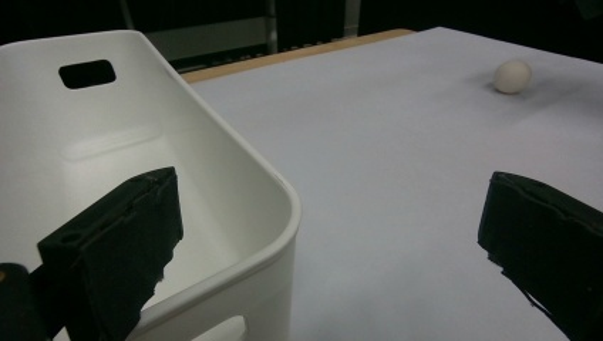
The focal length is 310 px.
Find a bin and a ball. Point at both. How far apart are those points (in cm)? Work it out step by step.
Bin: pixel (86, 164), depth ≈ 26.7 cm
Ball: pixel (512, 76), depth ≈ 37.3 cm
Difference in the image plane ≈ 45.9 cm
Depth difference = 37.3 − 26.7 = 10.6 cm
Straight-line distance = √(difference in the image plane² + depth difference²) = √(45.9² + 10.6²) = 47.1 cm
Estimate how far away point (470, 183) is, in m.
0.253
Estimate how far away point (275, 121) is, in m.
0.336
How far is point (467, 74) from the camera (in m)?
0.446
